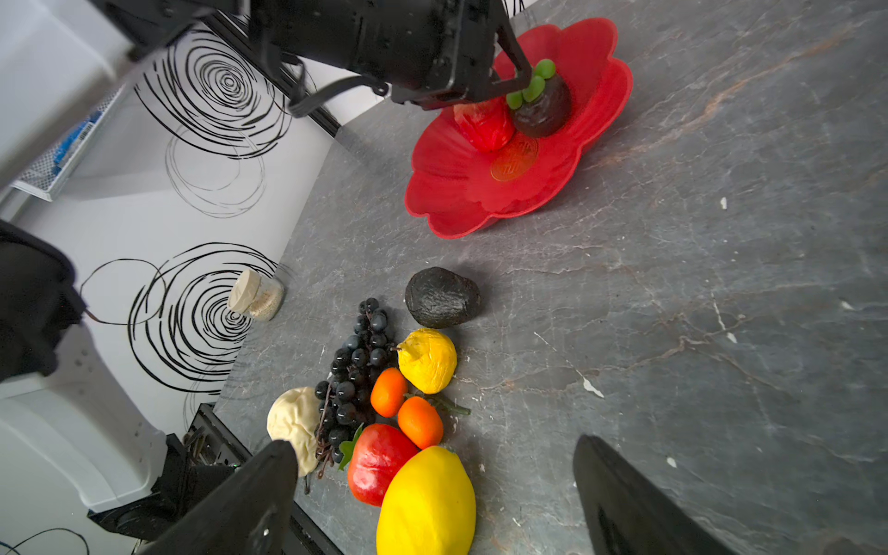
Q: With pixel rows counted downward from the top edge, which has the smaller row number, the cream wrinkled fruit at pixel <294, 419> or the avocado at pixel <442, 297>?
A: the avocado
Q: Which way, left or right in the camera view, would the cream wrinkled fruit at pixel <294, 419> need to slide to close the horizontal gap with the avocado at pixel <442, 297>?
A: right
Q: To approach the cream wrinkled fruit at pixel <294, 419> from the side away from the avocado at pixel <442, 297>, do I come in from the left or right, in the camera view?
A: left
